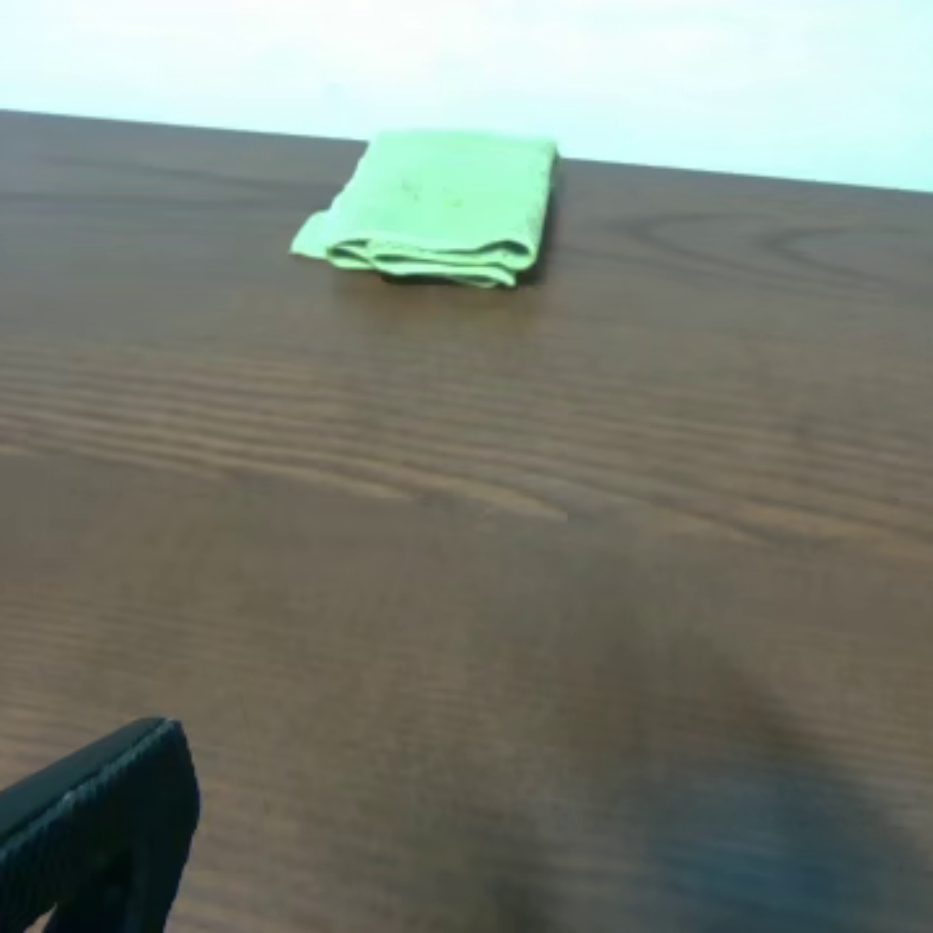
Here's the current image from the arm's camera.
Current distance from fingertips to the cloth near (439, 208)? Straight-line range from the fingertips to the cloth near (439, 208): 16.1 inches.
